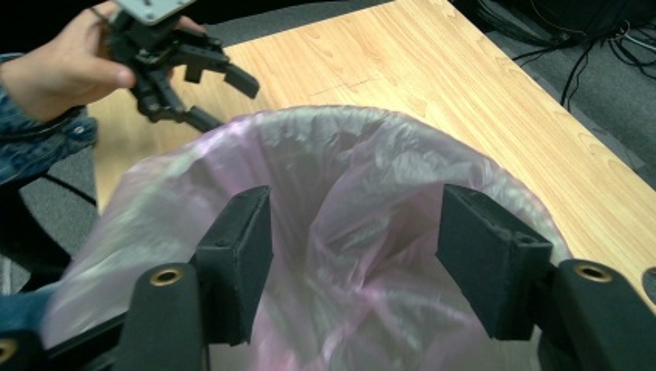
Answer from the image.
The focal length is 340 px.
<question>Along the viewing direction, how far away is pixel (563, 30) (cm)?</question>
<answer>141.8 cm</answer>
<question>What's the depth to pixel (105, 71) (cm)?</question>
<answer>29.8 cm</answer>
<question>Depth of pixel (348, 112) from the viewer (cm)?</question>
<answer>19.0 cm</answer>
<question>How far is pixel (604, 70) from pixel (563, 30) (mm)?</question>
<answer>239 mm</answer>
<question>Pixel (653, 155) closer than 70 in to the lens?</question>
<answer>yep</answer>
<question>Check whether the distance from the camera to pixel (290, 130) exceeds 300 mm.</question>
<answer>nope</answer>
